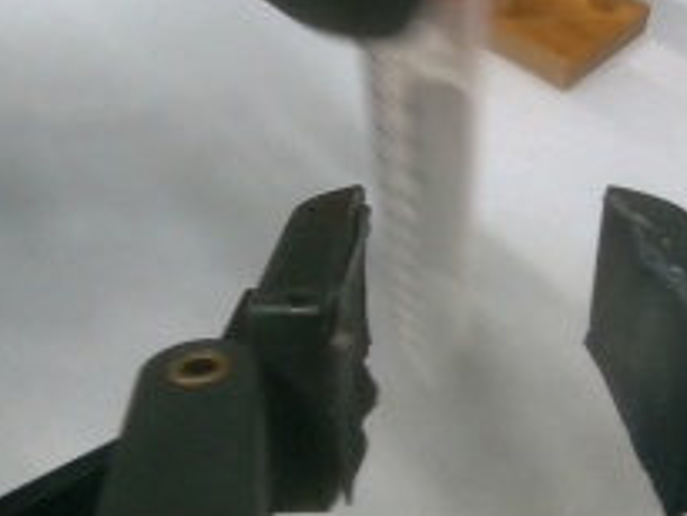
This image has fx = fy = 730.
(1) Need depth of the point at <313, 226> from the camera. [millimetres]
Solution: 94 millimetres.
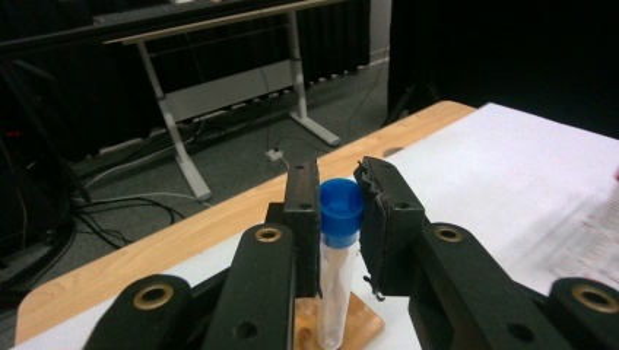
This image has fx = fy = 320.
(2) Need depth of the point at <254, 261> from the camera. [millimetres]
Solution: 63 millimetres.
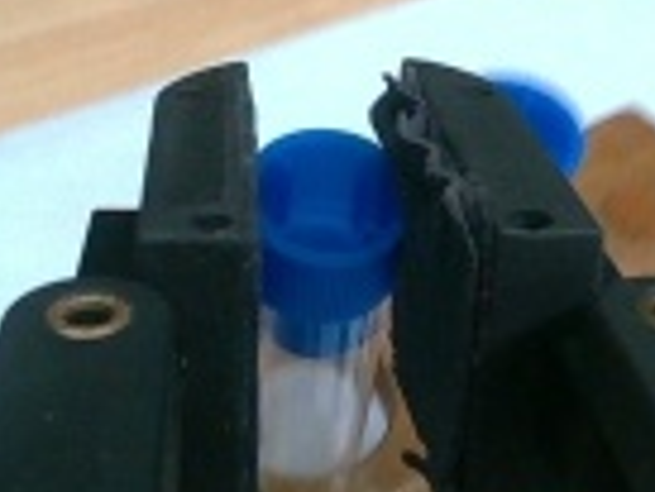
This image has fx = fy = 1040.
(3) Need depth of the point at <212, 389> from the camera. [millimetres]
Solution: 80 millimetres.
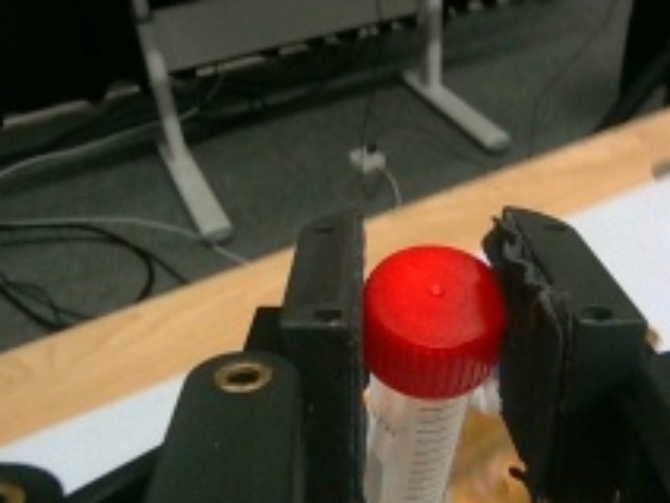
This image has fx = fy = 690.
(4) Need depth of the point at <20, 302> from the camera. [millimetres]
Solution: 1408 millimetres.
